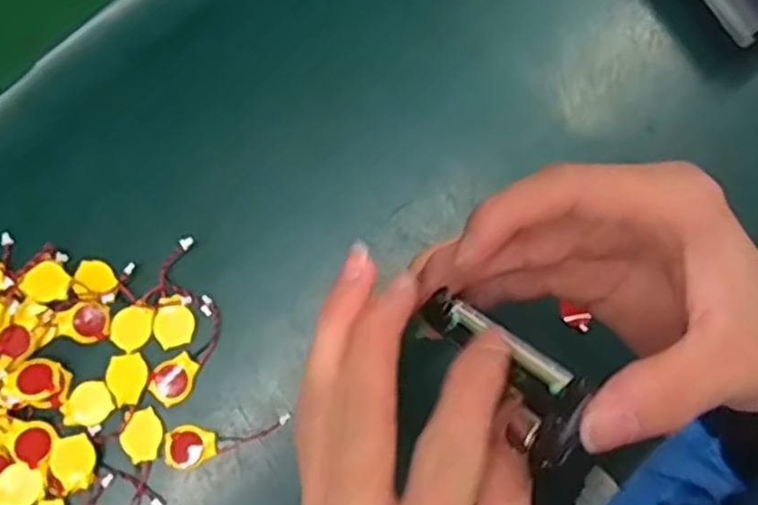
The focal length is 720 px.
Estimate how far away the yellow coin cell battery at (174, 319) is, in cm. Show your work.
Edges: (174, 295), (174, 349)
True size ≈ 2.7 cm
Size in the image = 349 - 295 = 54 px
Depth = focal length × true size / size in the image = 720 × 2.7 / 54 = 36.0 cm
